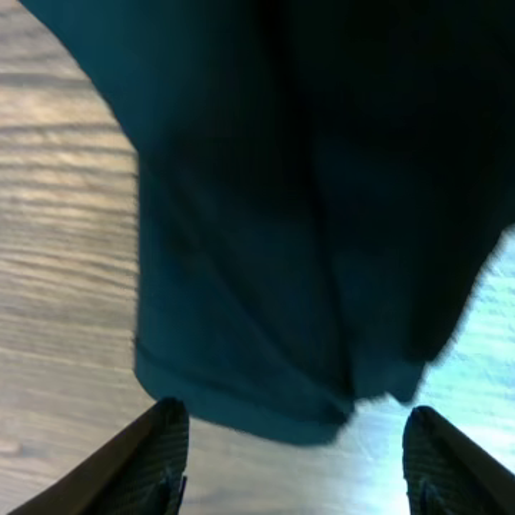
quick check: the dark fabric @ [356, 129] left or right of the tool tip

Right.

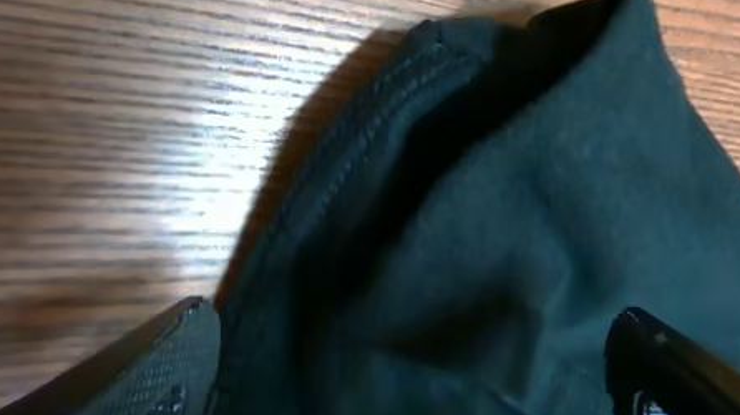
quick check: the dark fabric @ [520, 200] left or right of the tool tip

Right.

